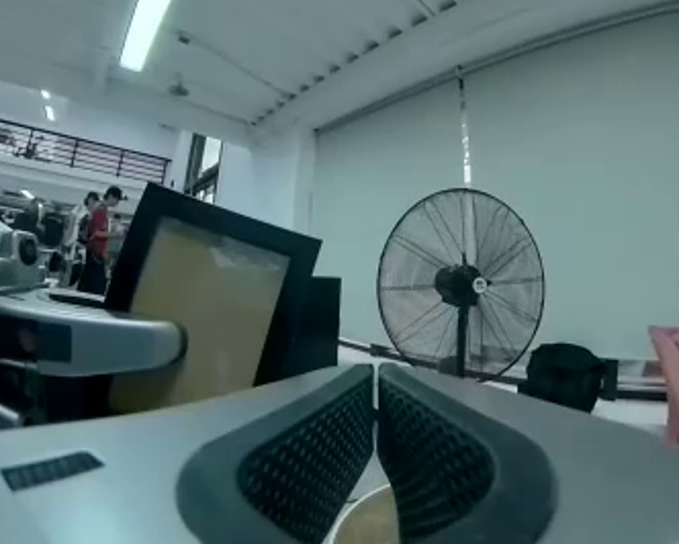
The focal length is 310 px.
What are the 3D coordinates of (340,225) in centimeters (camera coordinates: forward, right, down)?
(287.7, 0.5, -42.8)

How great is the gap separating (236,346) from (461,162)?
6.845ft

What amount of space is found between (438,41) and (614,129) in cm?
130.1

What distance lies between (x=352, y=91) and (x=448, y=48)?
0.953 meters

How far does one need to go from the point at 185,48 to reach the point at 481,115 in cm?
254.6

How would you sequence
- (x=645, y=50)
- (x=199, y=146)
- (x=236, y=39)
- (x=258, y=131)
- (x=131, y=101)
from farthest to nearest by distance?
(x=199, y=146) > (x=258, y=131) > (x=131, y=101) > (x=236, y=39) > (x=645, y=50)

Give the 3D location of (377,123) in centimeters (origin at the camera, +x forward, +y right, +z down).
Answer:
(251.2, 31.7, -130.7)

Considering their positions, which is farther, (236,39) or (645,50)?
(236,39)

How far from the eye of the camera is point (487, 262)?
1.183 metres

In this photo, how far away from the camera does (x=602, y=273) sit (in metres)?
1.279

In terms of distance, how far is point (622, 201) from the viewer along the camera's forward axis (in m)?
1.174

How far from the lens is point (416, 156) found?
2.200 metres

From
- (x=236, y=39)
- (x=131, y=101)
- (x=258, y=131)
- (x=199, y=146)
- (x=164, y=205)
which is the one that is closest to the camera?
(x=164, y=205)

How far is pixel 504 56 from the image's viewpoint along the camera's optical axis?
1574 millimetres

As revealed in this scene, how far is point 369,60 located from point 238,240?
104.67 inches

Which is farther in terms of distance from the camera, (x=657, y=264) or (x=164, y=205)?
(x=657, y=264)

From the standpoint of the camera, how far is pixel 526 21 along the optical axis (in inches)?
50.65

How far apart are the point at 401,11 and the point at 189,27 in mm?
1687

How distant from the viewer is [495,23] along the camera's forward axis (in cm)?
138.0

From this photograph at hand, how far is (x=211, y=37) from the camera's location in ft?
6.720

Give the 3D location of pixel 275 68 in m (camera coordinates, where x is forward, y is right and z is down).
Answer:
(2.504, -0.653, -1.868)

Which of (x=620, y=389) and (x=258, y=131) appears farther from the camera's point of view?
(x=258, y=131)

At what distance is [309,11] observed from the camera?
1.774 metres
